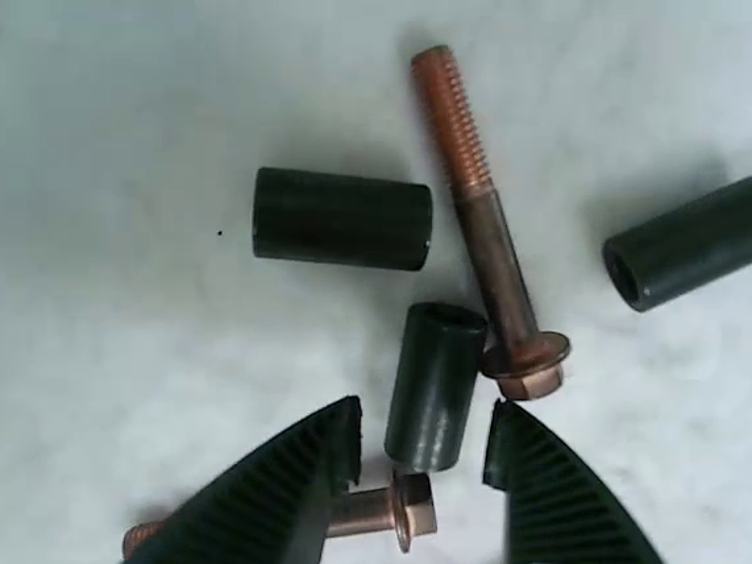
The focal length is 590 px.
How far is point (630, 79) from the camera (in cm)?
13.0
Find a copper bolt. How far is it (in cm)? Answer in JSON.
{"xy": [486, 219], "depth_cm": 12.4}
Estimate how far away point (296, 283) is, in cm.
13.4
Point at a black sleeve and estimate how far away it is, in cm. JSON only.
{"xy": [436, 385], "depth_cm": 12.7}
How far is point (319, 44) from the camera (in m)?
0.119
